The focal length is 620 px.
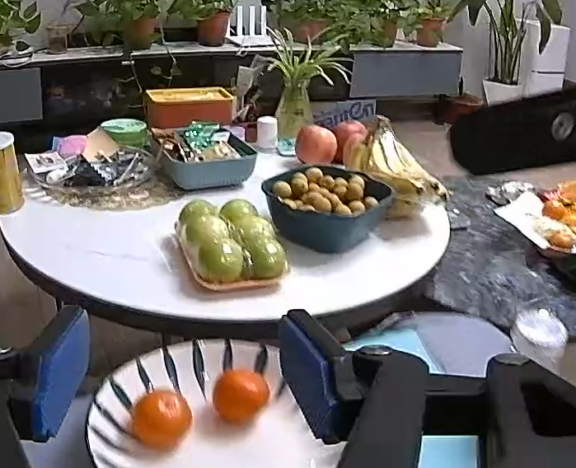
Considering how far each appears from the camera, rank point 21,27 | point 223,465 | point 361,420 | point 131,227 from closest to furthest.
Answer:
point 361,420 < point 223,465 < point 131,227 < point 21,27

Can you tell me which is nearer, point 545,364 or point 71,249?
point 545,364

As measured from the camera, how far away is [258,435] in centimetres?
41.4

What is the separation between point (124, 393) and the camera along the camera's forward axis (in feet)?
1.337

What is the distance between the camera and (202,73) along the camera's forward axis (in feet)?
7.977

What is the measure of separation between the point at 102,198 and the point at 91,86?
1447mm

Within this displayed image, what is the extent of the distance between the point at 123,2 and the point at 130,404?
85.06 inches

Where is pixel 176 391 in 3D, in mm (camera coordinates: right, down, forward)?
(-72, 107, 402)

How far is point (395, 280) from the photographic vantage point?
0.864 meters

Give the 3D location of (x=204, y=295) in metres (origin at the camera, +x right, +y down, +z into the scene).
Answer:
(-0.106, 0.079, 0.789)

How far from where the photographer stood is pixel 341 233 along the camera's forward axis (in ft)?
2.923

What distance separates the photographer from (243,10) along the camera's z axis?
2600mm

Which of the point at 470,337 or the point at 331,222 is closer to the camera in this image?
the point at 470,337

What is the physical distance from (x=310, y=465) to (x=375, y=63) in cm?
262.1

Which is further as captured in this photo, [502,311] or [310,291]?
[502,311]

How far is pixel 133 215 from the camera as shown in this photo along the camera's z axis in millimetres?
974

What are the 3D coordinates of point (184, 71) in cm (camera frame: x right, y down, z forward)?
(-40.6, -65.2, 239.8)

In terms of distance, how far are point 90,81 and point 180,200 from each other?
147.5cm

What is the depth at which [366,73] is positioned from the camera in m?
2.808

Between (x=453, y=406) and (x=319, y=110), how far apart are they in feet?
8.939

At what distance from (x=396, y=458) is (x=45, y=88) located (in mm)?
2424

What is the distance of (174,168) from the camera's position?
1056mm

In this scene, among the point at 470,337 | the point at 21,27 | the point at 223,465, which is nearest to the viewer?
the point at 223,465
